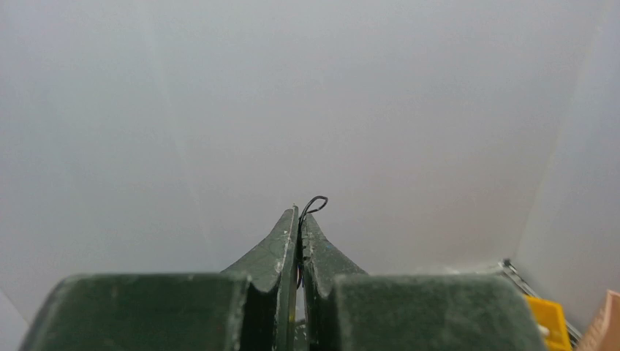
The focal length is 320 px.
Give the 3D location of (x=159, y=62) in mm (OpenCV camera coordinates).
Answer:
(-226, -181, 490)

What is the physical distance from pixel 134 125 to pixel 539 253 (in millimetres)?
994

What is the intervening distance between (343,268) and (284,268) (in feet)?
0.051

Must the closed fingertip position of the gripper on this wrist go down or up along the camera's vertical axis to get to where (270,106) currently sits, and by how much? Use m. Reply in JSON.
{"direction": "up", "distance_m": 0.146}

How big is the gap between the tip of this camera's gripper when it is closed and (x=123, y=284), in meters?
0.118

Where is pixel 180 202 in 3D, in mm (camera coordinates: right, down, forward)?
(-236, 45, 600)

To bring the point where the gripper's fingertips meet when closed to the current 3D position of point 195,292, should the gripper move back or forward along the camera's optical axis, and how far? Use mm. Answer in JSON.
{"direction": "back", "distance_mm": 117}

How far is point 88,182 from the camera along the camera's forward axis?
54.1cm

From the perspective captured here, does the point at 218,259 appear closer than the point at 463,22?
No

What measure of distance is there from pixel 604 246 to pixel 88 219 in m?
1.035

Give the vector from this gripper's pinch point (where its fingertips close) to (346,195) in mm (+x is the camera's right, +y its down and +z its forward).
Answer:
(95, 19, 536)

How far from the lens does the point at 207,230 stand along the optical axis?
2.103 ft

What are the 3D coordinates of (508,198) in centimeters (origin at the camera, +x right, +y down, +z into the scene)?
(52.5, 5.1, 80.5)

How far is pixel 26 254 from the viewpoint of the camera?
0.567 metres

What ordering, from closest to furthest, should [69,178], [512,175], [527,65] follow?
[69,178]
[527,65]
[512,175]

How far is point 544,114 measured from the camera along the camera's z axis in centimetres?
70.7

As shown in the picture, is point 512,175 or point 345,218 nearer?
point 345,218

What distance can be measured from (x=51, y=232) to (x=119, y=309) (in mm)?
692

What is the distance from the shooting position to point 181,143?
553 millimetres

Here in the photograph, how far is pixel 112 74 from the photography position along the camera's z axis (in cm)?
48.1

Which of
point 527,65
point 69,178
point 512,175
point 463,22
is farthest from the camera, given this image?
point 512,175

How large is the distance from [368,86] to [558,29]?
398 millimetres

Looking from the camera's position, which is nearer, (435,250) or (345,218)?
(345,218)

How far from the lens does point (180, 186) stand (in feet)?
1.923

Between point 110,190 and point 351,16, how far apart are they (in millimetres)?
515

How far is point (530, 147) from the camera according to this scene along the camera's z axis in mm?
745

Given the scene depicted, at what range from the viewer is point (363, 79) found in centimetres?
57.8
